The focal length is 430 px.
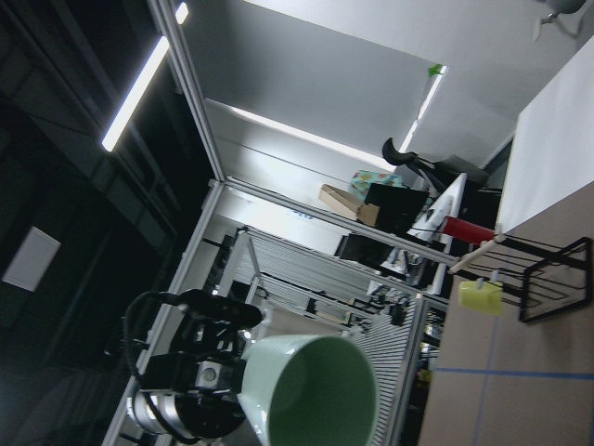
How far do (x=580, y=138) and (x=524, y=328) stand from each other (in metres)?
0.50

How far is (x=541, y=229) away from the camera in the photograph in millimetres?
1058

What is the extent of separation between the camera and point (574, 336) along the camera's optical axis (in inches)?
29.93

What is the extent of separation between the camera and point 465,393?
103.7 centimetres

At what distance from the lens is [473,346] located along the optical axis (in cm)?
109.3

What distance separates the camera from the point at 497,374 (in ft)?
3.07

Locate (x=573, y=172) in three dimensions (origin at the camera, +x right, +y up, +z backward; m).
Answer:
(0.655, 0.116, -1.013)

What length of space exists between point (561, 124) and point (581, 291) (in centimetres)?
60.2

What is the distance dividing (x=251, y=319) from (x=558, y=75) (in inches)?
55.31

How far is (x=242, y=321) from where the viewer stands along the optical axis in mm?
481

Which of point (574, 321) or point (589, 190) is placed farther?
point (589, 190)

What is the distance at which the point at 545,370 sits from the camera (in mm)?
794

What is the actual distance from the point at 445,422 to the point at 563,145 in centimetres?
77.6

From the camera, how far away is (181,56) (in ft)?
3.59

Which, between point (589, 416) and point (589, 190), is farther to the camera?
point (589, 190)

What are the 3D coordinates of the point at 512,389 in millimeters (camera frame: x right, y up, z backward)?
(436, -340, -863)

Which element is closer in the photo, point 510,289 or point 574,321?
point 574,321

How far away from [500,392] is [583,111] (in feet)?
2.45

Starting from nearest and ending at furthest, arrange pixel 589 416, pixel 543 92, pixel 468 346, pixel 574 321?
1. pixel 589 416
2. pixel 574 321
3. pixel 468 346
4. pixel 543 92

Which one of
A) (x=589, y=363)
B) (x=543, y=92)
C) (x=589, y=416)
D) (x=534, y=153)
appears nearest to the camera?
(x=589, y=416)

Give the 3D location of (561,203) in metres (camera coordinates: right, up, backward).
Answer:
(0.630, 0.044, -1.016)

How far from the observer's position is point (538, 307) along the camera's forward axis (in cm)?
91.2

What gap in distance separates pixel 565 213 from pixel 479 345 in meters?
0.38
